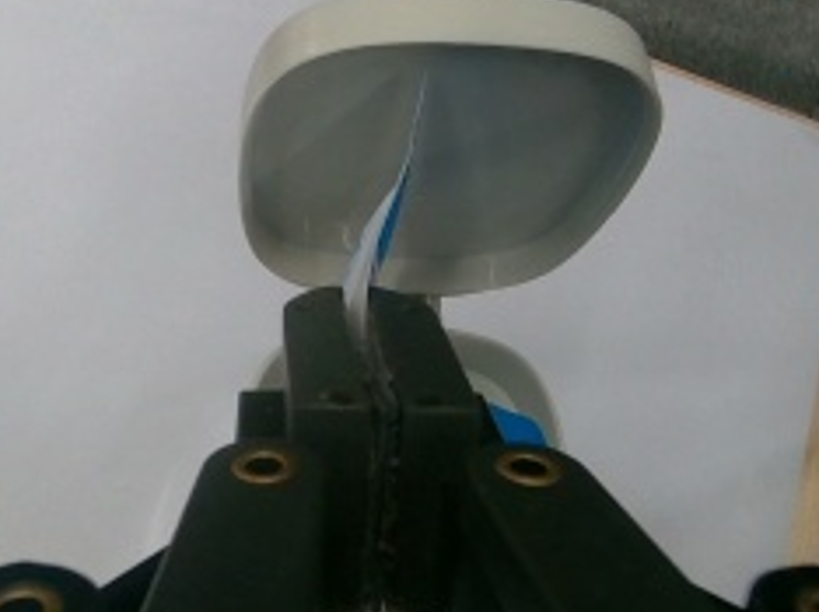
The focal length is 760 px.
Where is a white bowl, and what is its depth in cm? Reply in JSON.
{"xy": [453, 29], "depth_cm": 11.2}
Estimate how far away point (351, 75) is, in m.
0.122
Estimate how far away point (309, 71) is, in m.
0.120
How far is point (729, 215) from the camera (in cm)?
32.5
